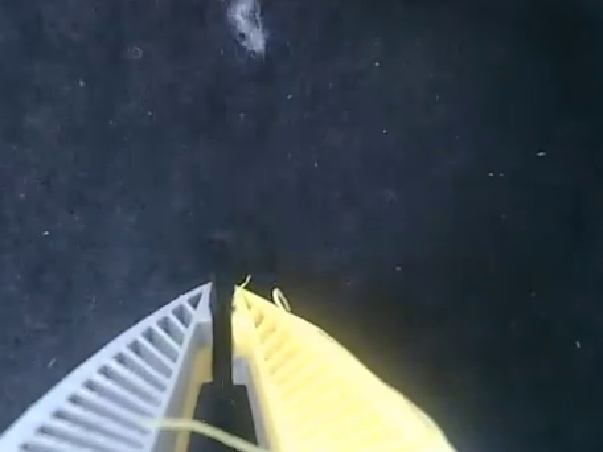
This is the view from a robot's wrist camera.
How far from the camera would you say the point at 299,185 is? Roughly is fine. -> Close to 14 cm.
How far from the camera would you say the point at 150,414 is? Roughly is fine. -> Close to 9 cm.
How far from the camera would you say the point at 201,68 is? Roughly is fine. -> Close to 14 cm.
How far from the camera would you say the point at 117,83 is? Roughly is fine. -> Close to 14 cm.
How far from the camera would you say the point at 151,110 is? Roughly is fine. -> Close to 14 cm.
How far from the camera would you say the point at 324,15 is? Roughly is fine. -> Close to 14 cm.
